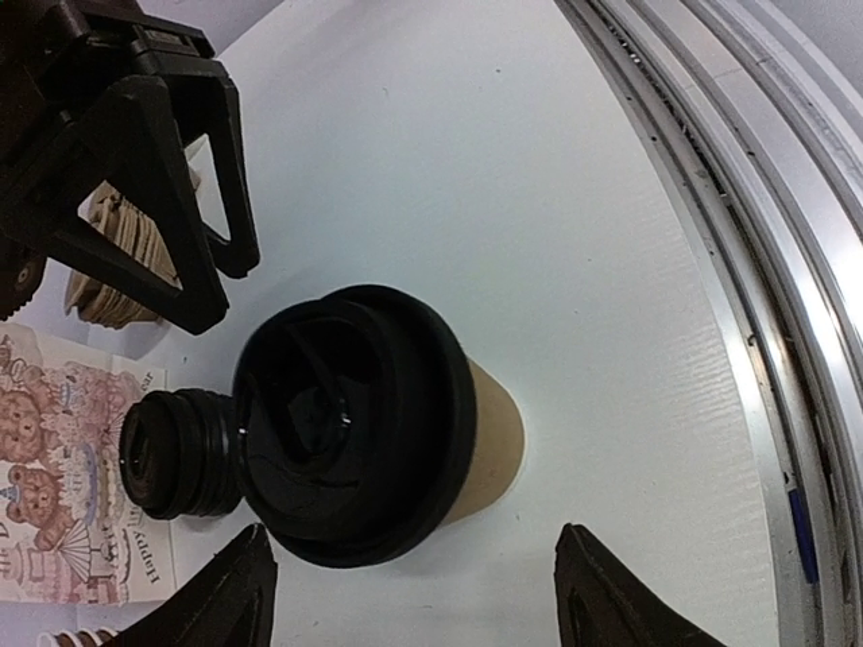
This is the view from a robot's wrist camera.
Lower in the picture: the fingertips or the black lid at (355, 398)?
the fingertips

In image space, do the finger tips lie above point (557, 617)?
yes

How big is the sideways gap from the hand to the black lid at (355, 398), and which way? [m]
left by 0.016 meters

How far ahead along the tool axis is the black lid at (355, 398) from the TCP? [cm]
3.6 centimeters

